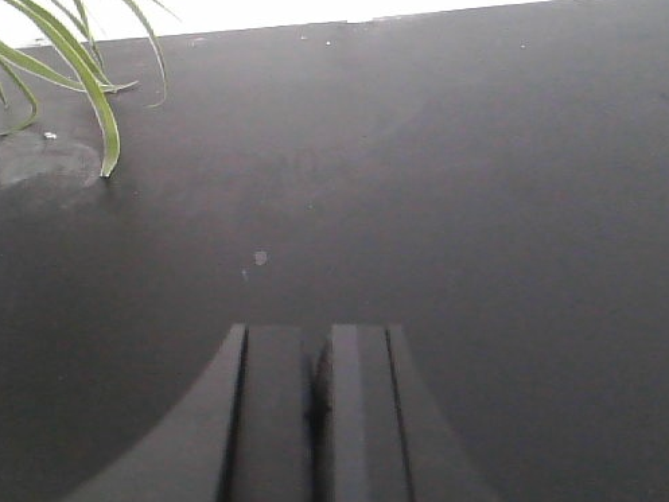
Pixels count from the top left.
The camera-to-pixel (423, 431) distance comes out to 9.0cm.
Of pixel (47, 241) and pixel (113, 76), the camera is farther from pixel (113, 76).
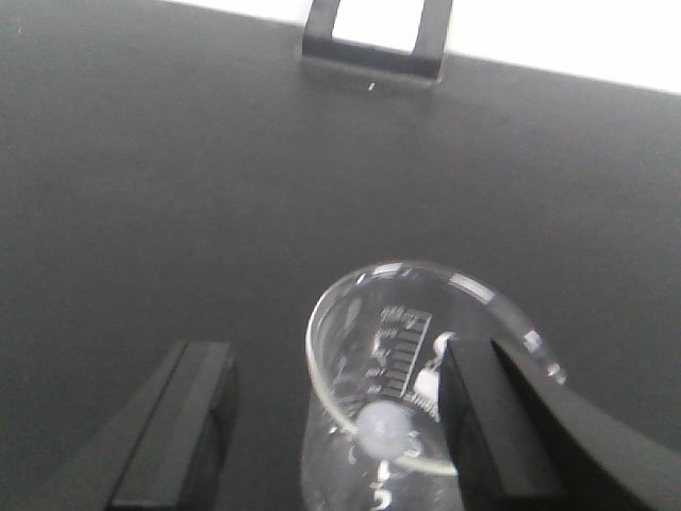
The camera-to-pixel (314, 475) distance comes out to 17.9cm.
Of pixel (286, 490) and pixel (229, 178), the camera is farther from pixel (229, 178).
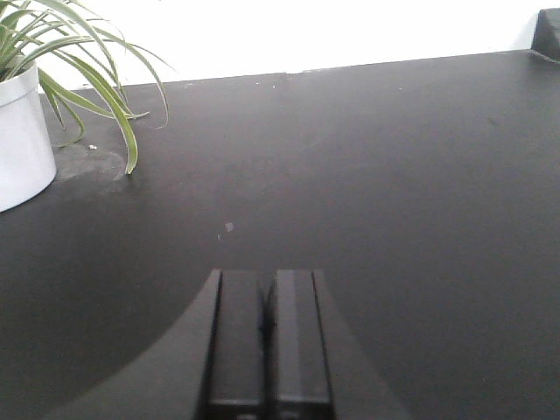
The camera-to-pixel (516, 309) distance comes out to 29.0cm.
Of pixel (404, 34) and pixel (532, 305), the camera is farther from pixel (404, 34).
